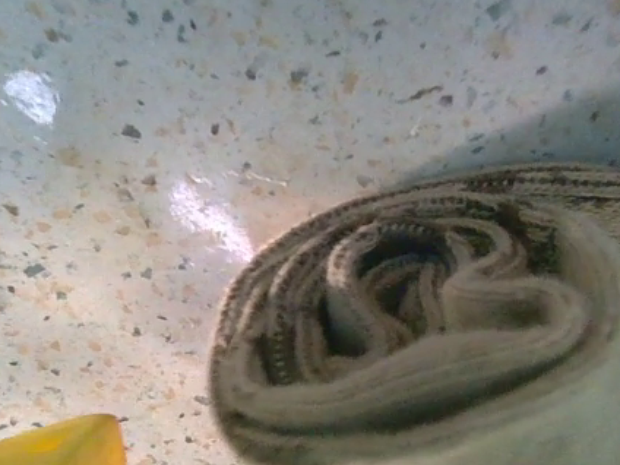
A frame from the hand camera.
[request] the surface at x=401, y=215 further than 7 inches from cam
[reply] no
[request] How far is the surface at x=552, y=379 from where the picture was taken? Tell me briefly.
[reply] Roughly 2.5 inches.
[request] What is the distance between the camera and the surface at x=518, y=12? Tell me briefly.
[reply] 3.5 inches or so.
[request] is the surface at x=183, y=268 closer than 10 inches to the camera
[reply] yes
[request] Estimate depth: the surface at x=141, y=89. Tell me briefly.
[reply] Roughly 3.6 inches.
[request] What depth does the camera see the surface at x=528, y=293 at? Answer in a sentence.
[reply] It's 3.0 inches away.
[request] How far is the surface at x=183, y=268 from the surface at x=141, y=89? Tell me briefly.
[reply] Around 1.4 inches, point to point.
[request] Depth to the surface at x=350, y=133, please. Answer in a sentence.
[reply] It's 3.8 inches away.
